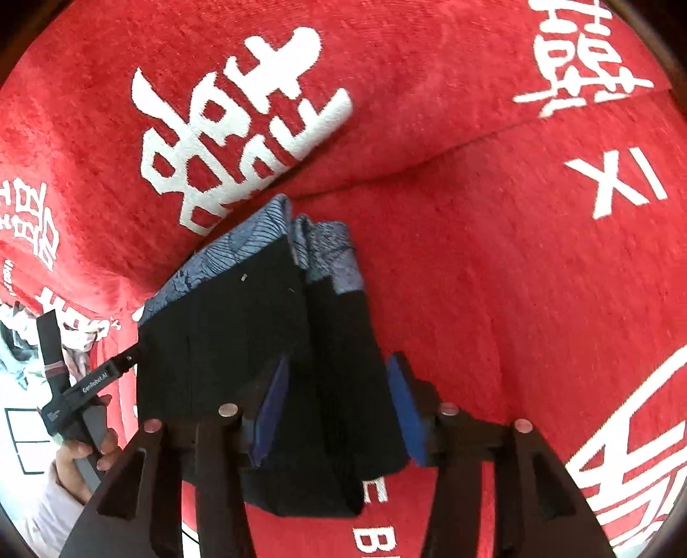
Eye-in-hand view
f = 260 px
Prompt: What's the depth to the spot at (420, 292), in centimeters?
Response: 17.5 cm

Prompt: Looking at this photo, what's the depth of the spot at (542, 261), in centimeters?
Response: 13.9 cm

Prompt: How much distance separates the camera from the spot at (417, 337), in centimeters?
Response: 16.8 cm

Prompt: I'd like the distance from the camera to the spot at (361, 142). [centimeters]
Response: 17.5 cm

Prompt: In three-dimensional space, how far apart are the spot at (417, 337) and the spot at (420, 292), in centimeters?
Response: 3.1 cm

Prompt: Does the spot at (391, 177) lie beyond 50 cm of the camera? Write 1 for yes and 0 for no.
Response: 0

